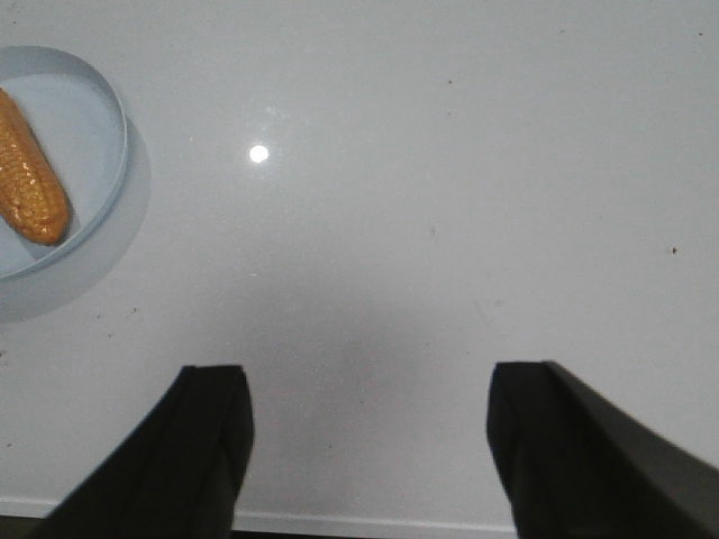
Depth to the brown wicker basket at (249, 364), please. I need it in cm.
brown wicker basket not found

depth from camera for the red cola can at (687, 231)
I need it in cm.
can't see any red cola can

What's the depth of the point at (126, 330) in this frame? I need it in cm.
35.0 centimeters

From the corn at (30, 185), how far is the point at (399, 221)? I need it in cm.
23.6 centimeters

